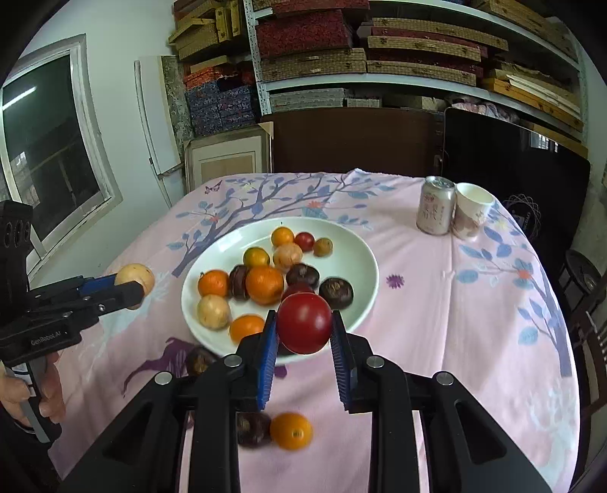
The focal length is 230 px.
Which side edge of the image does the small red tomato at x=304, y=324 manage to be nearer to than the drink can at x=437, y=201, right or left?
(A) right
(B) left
(B)
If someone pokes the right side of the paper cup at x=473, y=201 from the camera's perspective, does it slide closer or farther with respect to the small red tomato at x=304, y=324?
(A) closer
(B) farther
(A)
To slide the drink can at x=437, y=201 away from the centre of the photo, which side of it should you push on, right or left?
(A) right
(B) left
(B)
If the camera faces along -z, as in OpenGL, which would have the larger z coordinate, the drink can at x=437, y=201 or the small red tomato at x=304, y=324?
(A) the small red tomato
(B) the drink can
(A)
